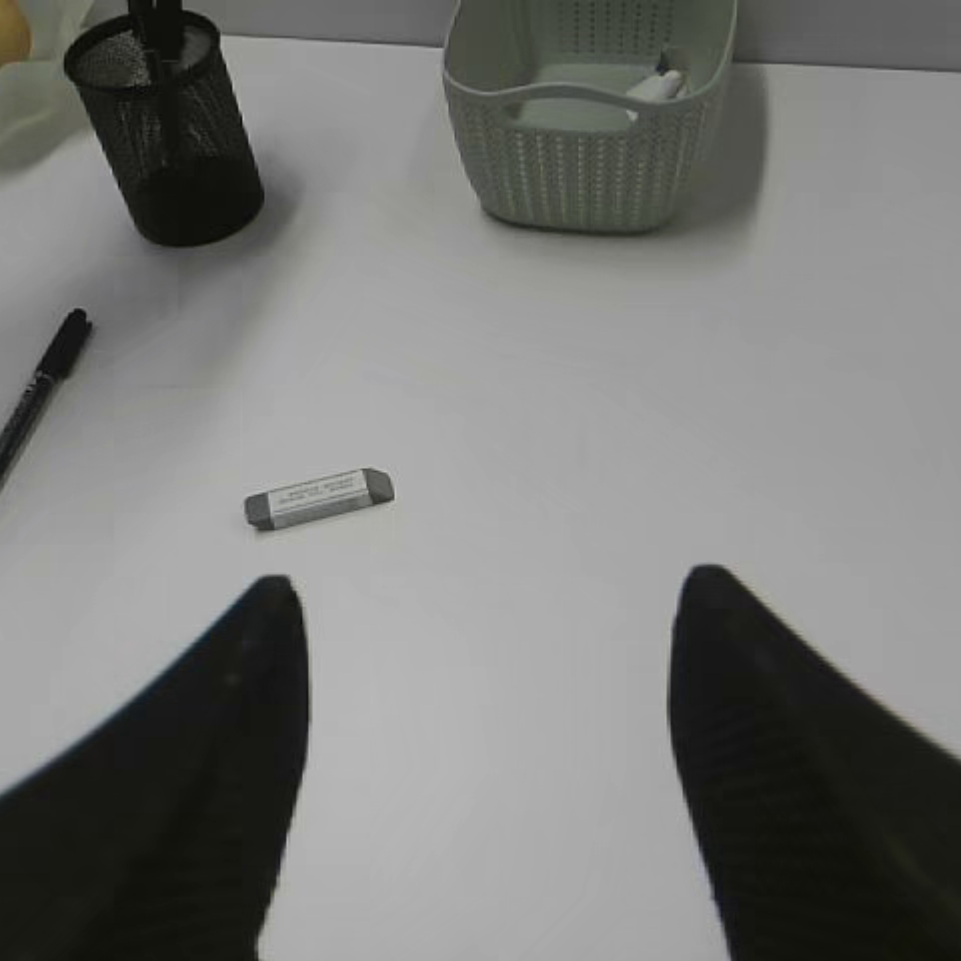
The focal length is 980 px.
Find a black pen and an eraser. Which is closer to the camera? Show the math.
Black pen: pixel (21, 421), depth ≈ 47.9 cm
Eraser: pixel (321, 499), depth ≈ 43.1 cm
Depths: 43.1 < 47.9
Answer: eraser
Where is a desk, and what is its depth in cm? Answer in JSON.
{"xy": [899, 401], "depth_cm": 45.7}
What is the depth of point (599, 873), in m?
0.334
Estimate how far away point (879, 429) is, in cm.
44.8
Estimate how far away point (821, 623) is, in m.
0.388
